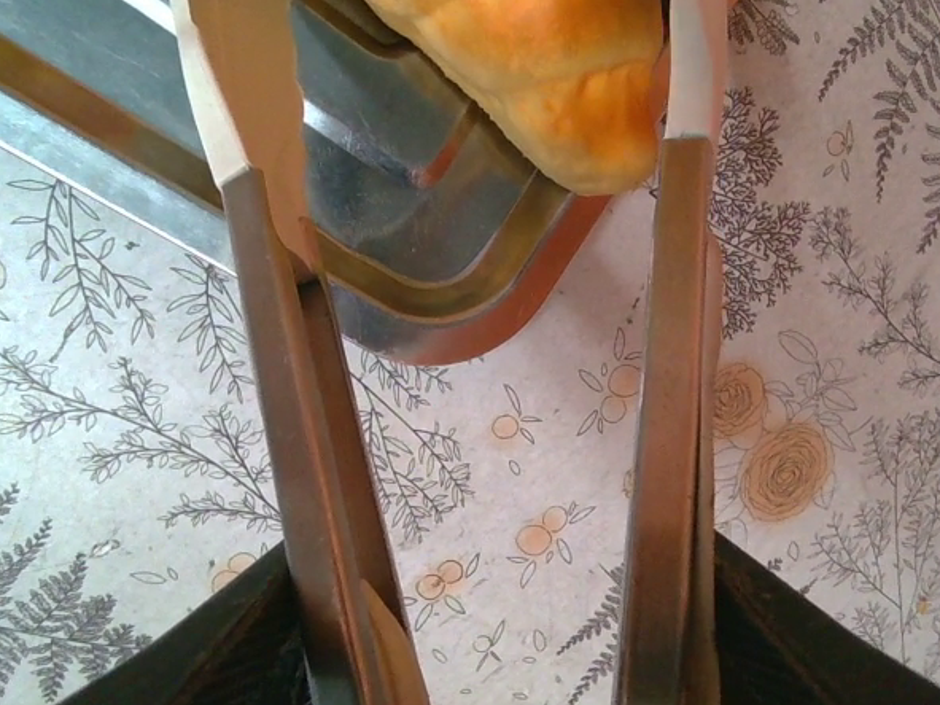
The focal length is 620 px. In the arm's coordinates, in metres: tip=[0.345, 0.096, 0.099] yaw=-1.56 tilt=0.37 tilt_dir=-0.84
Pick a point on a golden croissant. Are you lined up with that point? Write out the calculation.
Golden croissant: pixel (552, 42)
Where the gripper would land: (407, 390)
Error right in the image ≈ 0.027 m
Error up in the image ≈ 0.086 m
Image right, in the arm's axes = (cos(yaw), sin(yaw)) = (cos(-1.56), sin(-1.56)) = (0.011, -1.000)
Image up, in the arm's axes = (-sin(yaw), cos(yaw)) = (1.000, 0.011)
Move = error right × image right + error up × image up = 0.027 × (0.011, -1.000) + 0.086 × (1.000, 0.011) = (0.086, -0.026) m
Target = tip + move = (0.345, 0.096) + (0.086, -0.026) = (0.431, 0.070) m
Distance to move = √(0.086² + (-0.026)²) = 0.090 m
Lined up (within 0.02 m)? 0.090 ≥ 0.02, so no
